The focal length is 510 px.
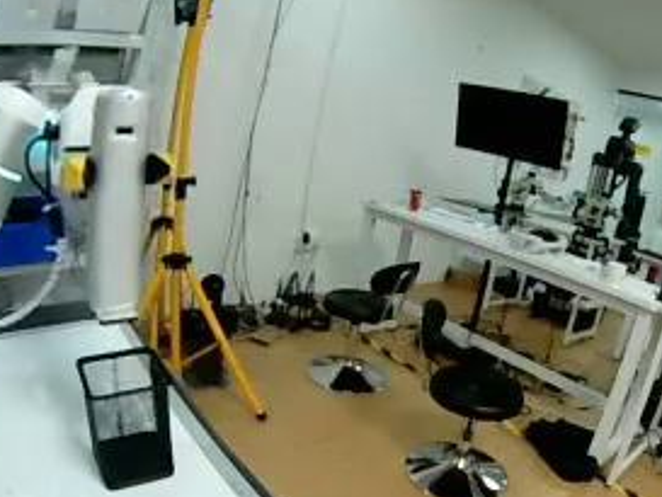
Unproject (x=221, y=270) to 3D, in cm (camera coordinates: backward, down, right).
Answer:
(-286.7, 10.9, -62.2)

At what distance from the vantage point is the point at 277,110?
284.1 centimetres

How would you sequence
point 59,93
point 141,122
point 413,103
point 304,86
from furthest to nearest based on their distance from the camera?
point 413,103
point 304,86
point 59,93
point 141,122

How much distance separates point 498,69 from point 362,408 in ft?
10.06

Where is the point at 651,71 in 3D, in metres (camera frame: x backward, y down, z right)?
(-4.723, -2.173, 3.431)

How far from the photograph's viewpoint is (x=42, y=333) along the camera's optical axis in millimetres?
676

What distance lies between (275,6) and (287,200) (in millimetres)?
1142

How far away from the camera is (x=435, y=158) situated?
12.131 ft

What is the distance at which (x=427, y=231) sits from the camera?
2.31 metres

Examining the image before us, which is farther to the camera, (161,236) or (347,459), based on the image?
(161,236)

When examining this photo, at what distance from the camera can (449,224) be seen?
7.740 ft

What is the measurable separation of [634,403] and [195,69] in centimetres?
216.7

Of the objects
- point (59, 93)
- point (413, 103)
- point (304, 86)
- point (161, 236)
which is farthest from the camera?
point (413, 103)

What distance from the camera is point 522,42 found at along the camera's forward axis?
156.20 inches

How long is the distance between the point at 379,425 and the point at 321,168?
1696 millimetres

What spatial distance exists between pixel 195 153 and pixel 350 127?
3.385ft

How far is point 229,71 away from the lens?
2606 millimetres

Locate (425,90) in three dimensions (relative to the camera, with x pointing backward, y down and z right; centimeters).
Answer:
(-347.6, -113.0, 62.3)

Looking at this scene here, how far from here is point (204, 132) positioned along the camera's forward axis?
8.576 feet

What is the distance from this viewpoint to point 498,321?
3.40 m

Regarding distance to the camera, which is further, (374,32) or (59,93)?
(374,32)

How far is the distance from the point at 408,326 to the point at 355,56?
171.6 centimetres

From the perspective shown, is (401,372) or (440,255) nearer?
(401,372)
